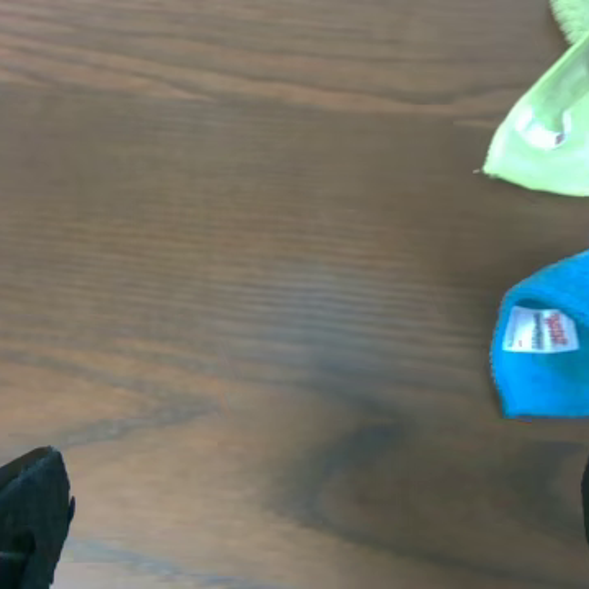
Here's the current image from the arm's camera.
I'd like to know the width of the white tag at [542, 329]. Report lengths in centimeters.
1.9 centimeters
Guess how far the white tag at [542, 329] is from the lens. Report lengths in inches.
9.2 inches
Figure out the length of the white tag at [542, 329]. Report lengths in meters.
0.029 meters
